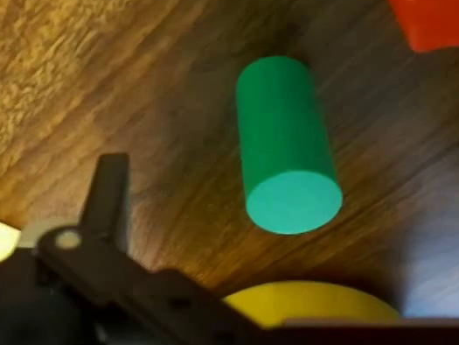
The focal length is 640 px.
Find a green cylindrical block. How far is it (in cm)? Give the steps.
Location: (293, 192)
Opposite edges: (240, 155), (326, 134)
Size in pixels = sqrt((326 - 240)**2 + (155 - 134)**2) = 89 px
True size ~ 2.8 cm
Depth = focal length * true size / size in pixels = 640 * 2.8 / 89 = 20.1 cm
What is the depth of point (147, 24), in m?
0.224
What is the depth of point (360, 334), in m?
0.094
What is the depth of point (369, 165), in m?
0.265
